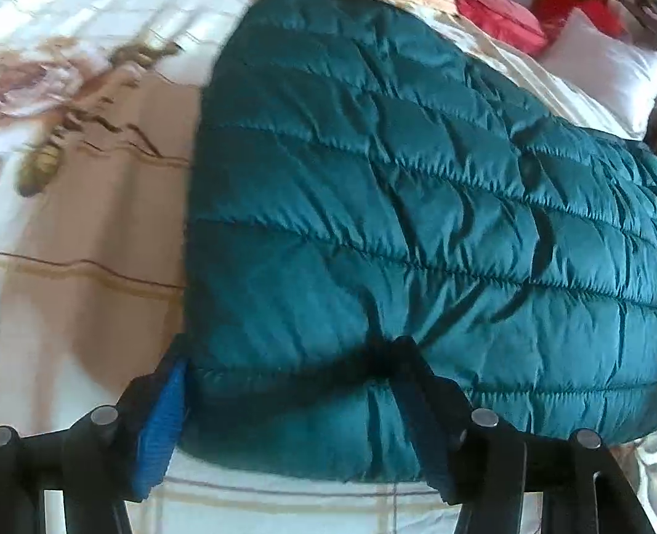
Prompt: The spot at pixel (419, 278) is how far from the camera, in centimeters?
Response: 13.1 cm

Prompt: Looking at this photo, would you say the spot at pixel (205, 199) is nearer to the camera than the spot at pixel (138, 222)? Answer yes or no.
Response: Yes

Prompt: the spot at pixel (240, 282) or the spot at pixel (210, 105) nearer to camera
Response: The spot at pixel (240, 282)

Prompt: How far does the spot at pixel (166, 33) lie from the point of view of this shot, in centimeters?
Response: 32.8 cm

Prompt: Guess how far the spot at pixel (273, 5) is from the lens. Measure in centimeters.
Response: 17.7 cm

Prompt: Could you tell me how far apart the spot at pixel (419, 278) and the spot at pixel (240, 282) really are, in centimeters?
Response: 6.1 cm

